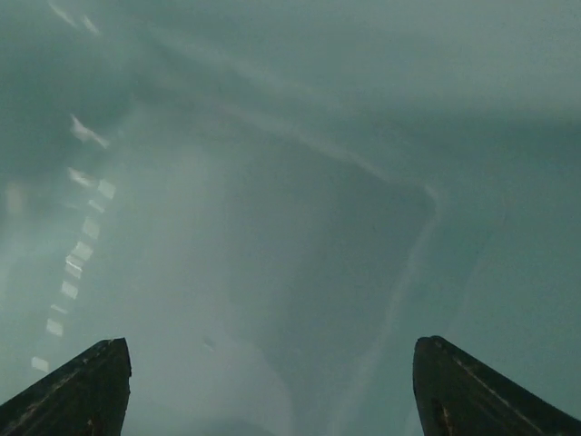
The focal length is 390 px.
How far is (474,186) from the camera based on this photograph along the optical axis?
0.20 m

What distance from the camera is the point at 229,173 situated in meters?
0.20

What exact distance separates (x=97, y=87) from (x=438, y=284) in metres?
0.20

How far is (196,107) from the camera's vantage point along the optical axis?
200 millimetres

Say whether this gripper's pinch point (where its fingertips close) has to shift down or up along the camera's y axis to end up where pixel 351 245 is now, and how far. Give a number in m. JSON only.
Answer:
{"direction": "up", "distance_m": 0.020}

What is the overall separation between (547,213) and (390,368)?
10.8cm

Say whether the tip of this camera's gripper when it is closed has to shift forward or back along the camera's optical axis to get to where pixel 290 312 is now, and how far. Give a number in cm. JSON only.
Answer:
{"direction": "forward", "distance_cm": 10.8}

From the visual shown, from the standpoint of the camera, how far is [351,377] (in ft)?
0.67

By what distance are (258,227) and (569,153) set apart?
15.5 cm

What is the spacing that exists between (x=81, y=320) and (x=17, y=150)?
0.325ft

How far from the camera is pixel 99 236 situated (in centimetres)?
20.4

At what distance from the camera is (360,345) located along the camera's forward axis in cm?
20.3

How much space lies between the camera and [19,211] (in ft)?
0.68

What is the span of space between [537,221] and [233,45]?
174mm

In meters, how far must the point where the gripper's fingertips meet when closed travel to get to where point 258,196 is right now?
0.12

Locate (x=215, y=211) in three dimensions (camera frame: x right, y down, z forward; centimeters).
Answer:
(-3.9, -0.4, 20.2)

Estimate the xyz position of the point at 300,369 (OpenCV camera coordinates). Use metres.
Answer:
(0.004, 0.078, 0.204)

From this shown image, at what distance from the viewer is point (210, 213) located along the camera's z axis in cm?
20.2

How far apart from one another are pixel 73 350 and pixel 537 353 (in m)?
0.24

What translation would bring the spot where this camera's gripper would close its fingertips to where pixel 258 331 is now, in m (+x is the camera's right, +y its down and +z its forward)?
(-0.012, 0.025, 0.108)

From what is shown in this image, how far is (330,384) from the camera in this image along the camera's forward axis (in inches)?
8.02

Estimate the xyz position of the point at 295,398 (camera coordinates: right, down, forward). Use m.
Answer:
(0.002, 0.093, 0.204)
